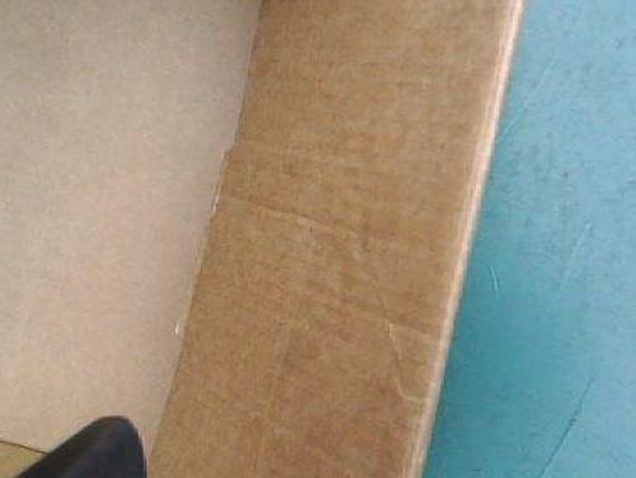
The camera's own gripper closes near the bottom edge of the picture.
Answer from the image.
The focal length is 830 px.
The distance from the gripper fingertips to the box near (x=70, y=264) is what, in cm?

20.6 cm.

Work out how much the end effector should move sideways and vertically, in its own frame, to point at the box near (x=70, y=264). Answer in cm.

11.4 cm to the left, 3.3 cm down.

